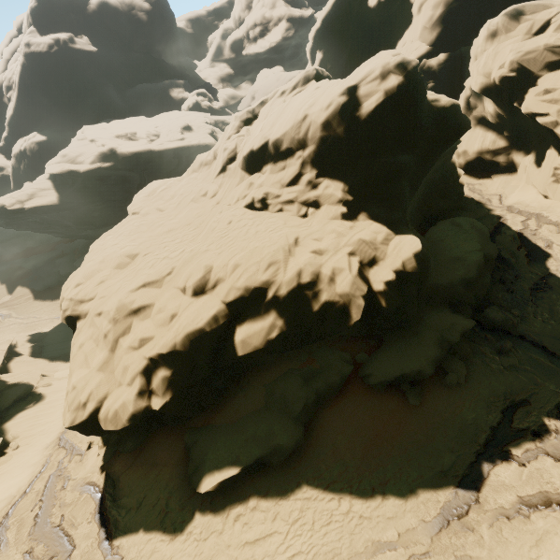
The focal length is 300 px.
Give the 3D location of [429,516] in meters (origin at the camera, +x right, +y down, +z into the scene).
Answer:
(4.50, 7.13, 9.10)

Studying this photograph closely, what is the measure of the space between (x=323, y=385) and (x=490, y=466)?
582 centimetres

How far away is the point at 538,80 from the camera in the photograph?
746 inches

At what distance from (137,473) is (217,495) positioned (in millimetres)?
4048

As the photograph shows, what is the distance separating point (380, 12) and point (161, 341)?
141 feet

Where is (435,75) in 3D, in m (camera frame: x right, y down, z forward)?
(15.15, -20.01, 29.31)

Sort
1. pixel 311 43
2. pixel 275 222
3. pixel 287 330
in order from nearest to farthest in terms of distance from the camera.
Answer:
pixel 287 330 < pixel 275 222 < pixel 311 43

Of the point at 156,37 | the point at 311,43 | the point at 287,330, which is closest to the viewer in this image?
the point at 287,330

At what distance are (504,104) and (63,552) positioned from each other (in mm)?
34629

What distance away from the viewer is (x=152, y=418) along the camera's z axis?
11986mm

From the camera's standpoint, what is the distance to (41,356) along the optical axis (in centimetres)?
3464

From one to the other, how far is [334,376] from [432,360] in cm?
391

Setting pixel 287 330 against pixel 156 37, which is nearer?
pixel 287 330

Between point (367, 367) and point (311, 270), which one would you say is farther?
point (367, 367)

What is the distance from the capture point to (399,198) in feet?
41.3

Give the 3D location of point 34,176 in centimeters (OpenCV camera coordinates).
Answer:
(-4797, -2025, 5770)

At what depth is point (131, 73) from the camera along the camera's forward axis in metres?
70.3

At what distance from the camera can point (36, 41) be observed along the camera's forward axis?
199 ft

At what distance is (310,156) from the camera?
541 inches

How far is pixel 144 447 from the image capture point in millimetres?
12861

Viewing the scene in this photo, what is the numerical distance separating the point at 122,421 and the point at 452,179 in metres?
24.0

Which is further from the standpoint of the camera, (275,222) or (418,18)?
(418,18)

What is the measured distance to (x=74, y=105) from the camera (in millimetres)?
63134
